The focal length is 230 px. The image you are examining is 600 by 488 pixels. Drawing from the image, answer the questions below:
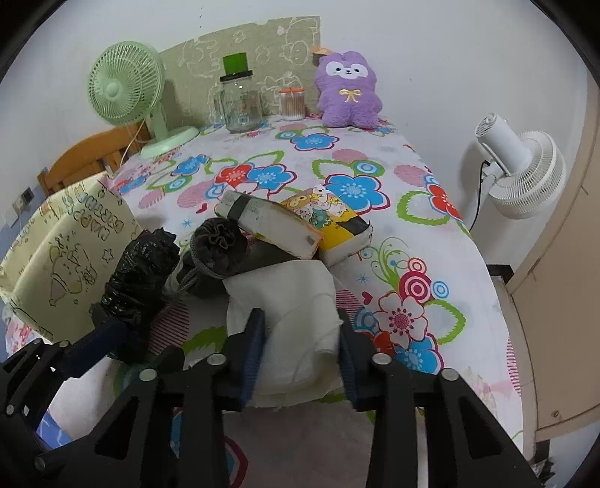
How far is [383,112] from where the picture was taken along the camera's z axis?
50.0 cm

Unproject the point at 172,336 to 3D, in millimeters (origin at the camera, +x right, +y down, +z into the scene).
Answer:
(-95, 59, 149)

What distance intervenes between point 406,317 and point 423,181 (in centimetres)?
20.3

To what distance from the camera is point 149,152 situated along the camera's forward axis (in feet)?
1.470

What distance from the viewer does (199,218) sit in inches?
9.51

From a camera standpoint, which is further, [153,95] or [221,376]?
[153,95]

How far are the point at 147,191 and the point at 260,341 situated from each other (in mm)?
350

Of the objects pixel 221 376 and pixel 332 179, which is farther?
pixel 332 179

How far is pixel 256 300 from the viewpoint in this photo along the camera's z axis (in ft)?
0.413

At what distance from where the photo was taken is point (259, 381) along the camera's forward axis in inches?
3.67

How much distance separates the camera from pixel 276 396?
0.326 ft

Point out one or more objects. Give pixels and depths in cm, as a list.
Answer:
- white cloth (287, 300): 11.8 cm

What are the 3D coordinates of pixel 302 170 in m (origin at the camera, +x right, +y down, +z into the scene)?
(0.006, -0.115, 0.291)

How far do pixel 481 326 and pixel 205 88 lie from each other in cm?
74.2

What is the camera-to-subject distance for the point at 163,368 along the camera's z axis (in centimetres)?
9.0

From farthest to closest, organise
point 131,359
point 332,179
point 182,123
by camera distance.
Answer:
1. point 182,123
2. point 332,179
3. point 131,359

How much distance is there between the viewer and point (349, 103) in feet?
1.244

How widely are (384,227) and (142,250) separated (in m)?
0.210
